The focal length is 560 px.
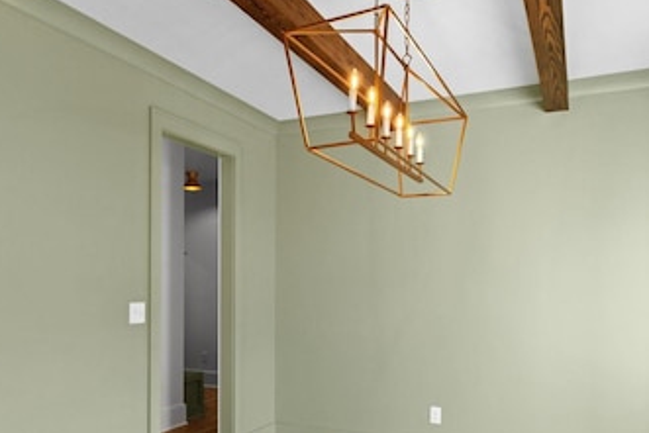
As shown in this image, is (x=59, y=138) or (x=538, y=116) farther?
(x=538, y=116)

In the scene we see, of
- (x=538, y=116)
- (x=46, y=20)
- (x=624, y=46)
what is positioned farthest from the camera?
(x=538, y=116)

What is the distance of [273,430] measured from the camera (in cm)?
431

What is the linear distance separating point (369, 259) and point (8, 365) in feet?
8.27

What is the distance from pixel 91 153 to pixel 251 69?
3.71ft

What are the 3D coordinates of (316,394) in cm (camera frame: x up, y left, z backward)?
(-139, 6, -423)

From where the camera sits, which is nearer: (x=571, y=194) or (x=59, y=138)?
(x=59, y=138)

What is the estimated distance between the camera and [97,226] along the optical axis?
2.89m

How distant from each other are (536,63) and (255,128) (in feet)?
6.72

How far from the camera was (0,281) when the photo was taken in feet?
7.82

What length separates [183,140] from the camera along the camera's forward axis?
11.9ft

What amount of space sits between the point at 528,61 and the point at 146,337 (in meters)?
2.71

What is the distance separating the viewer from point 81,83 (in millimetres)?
2889

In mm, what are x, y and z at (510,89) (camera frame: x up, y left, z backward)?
(817, -1226, -3882)

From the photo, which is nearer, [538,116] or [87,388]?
[87,388]

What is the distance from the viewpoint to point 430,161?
13.6ft

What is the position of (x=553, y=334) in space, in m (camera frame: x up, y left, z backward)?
(-0.77, -1.48, -3.60)

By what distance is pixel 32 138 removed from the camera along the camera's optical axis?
2.61 meters

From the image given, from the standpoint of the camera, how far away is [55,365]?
2584mm

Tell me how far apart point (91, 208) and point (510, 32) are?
7.58ft

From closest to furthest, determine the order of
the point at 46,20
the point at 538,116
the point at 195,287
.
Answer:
the point at 46,20 < the point at 538,116 < the point at 195,287

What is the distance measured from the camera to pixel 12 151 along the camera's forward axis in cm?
251

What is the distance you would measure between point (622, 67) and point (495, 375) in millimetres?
2047
